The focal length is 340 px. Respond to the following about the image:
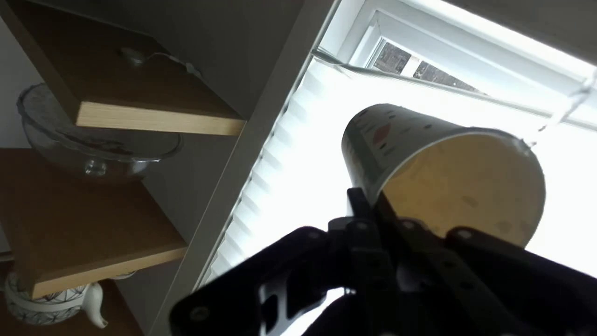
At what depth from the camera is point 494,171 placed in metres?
0.18

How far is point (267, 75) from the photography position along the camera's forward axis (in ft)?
2.09

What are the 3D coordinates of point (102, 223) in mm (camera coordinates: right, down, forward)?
(-413, 112, 710)

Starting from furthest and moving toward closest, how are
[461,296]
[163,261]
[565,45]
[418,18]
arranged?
[163,261], [418,18], [565,45], [461,296]

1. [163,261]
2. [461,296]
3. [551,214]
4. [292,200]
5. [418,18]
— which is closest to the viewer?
[461,296]

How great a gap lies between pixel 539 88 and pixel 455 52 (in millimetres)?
125

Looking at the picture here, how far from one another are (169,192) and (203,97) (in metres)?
0.27

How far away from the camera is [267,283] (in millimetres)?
95

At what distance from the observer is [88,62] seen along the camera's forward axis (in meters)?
0.57

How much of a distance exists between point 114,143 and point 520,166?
63.0cm

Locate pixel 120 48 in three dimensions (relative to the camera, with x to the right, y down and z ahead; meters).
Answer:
(-0.364, -0.243, 0.687)

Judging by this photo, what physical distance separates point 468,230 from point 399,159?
0.04 metres

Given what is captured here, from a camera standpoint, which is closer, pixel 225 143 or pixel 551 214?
pixel 551 214

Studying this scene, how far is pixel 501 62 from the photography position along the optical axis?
48.5 centimetres

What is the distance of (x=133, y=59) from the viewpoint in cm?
66.1

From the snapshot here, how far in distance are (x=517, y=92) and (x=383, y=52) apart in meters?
0.22

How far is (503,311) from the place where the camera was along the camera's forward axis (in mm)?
75

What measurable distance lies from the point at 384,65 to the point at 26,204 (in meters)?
0.73

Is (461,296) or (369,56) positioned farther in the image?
(369,56)

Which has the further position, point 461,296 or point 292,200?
point 292,200

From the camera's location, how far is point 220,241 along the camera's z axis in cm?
72.5

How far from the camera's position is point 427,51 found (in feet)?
1.79

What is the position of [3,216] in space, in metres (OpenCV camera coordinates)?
(-0.561, 0.088, 0.645)
